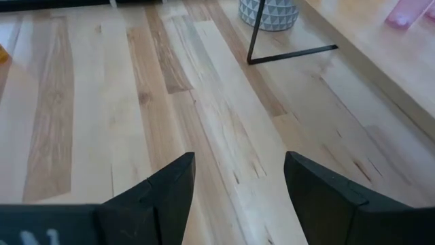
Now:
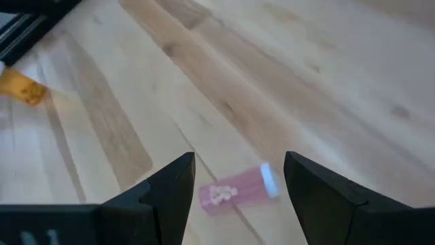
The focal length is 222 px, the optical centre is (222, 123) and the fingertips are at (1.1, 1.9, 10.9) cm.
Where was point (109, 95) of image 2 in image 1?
[68, 104]
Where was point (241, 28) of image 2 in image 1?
[205, 116]
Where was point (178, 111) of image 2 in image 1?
[120, 156]
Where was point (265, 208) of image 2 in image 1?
out of view
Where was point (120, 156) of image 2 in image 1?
[43, 166]
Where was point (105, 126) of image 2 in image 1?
[46, 129]
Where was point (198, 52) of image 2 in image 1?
[164, 114]
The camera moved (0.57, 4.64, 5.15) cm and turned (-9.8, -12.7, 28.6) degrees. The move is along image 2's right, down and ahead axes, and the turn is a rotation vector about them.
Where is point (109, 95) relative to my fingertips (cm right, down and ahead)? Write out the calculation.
In image 1: (68, 104)
Lens distortion: small
Corrected for the turn = (68, 104) rotated by (9.8, 12.7, -28.6) degrees = (130, 128)
Shift in y = 128 - 95 = 33 px
Pixels from centre = 128 - 123 = 5 px
Depth = (focal length * move down - pixels from centre * move ahead) / shift = (222 * 4.64 - 5 * 5.15) / 33 = (1030.08 - 25.75) / 33 = 1004.33 / 33 = 30.4 cm
Right of the camera ≈ -15.7 cm
Down from the camera ≈ -3.9 cm
Offset = (right, down, depth) - fingertips = (-15.7, -3.9, 30.4) - (1.1, 1.9, 10.9) = (-16.8, -5.8, 19.5) cm
Between the fingers? no
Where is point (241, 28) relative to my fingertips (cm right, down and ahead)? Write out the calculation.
In image 1: (205, 116)
Lens distortion: small
Corrected for the turn = (205, 116) rotated by (9.8, 12.7, -28.6) degrees = (242, 76)
Shift in y = 76 - 28 = 48 px
Pixels from centre = 76 - 123 = -47 px
Depth = (focal length * move down - pixels from centre * move ahead) / shift = (222 * 4.64 - (-47) * 5.15) / 48 = (1030.08 - (-242.05)) / 48 = 1272.13 / 48 = 26.5 cm
Right of the camera = (x - centre x) * depth / focal length = (241 - 222) * 26.5 / 222 = 2.3 cm
Down from the camera = (y - centre y) * depth / focal length = (28 - 123) * 26.5 / 222 = -11.3 cm
Offset = (right, down, depth) - fingertips = (2.3, -11.3, 26.5) - (1.1, 1.9, 10.9) = (1.2, -13.2, 15.6) cm
Between the fingers? no
